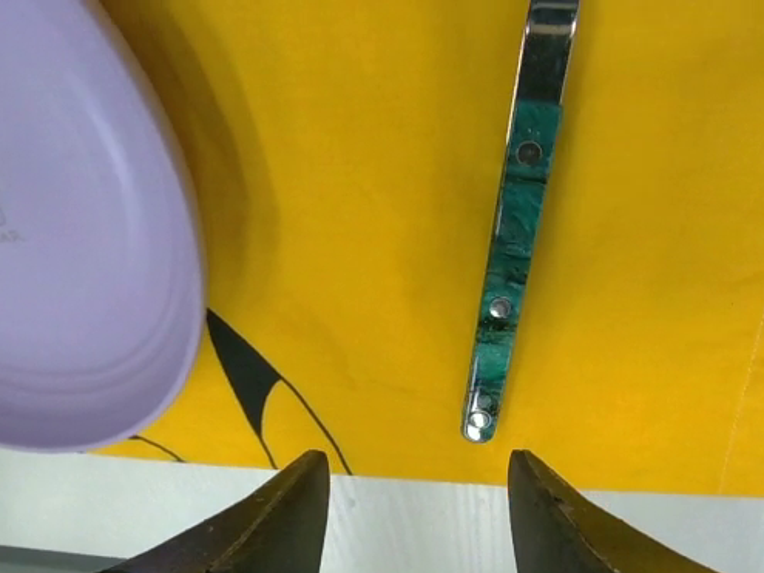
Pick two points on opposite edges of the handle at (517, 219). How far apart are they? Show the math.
True size ~ 1.2 cm
Endpoints: (495, 216), (541, 224)
Size in the image = sqrt((541 - 495)**2 + (224 - 216)**2) = 47 px
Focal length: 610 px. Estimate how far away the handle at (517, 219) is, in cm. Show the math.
Depth = focal length * true size / size in the image = 610 * 1.2 / 47 = 15.6 cm
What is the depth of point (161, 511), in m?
0.290
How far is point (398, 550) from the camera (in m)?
0.274
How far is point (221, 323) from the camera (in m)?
0.210
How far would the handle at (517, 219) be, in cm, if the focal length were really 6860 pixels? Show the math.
Depth = focal length * true size / size in the image = 6860 * 1.2 / 47 = 175.1 cm
